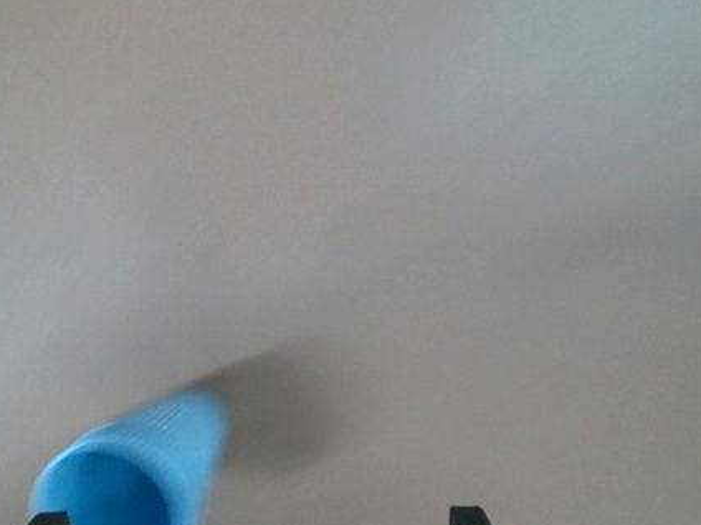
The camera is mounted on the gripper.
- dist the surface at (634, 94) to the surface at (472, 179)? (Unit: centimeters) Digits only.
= 10.7
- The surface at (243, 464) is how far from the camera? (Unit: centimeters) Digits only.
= 44.4
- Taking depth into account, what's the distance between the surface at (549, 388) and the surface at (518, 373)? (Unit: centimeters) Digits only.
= 2.3
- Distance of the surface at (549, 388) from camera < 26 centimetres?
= nope
